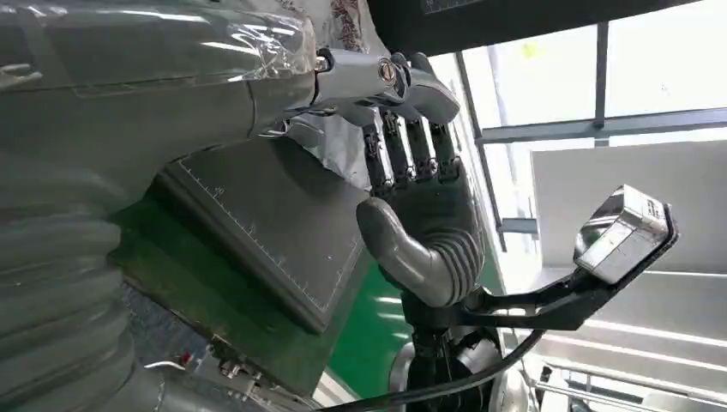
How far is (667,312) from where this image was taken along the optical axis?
280.7 cm

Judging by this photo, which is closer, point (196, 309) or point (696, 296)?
point (196, 309)

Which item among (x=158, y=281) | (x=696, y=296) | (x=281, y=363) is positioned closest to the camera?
(x=158, y=281)

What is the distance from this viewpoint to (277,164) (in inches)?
13.60

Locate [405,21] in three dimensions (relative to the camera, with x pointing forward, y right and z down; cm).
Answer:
(41.6, 4.2, -21.2)

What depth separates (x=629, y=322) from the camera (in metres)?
2.916

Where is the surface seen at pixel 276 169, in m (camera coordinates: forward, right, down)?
(0.344, -0.087, -0.035)

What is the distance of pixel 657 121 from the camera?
2.377 metres

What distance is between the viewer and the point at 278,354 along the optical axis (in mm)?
389

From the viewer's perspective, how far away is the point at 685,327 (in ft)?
8.948

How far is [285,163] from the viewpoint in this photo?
0.353m

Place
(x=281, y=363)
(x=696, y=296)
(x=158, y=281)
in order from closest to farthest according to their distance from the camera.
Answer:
(x=158, y=281) → (x=281, y=363) → (x=696, y=296)

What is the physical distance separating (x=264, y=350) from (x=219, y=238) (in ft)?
0.477

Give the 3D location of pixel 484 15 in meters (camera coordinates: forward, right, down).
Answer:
(0.380, 0.121, -0.200)

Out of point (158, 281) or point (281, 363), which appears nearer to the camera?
point (158, 281)

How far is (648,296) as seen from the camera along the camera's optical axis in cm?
290.3

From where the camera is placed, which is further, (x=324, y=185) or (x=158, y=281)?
(x=324, y=185)

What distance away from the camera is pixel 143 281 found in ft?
0.899

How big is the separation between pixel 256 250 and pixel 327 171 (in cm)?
13.3

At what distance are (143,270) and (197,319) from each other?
0.066 m

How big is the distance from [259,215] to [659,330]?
3539 millimetres

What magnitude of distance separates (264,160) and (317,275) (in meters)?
0.136

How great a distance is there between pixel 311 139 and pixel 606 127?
280.5cm
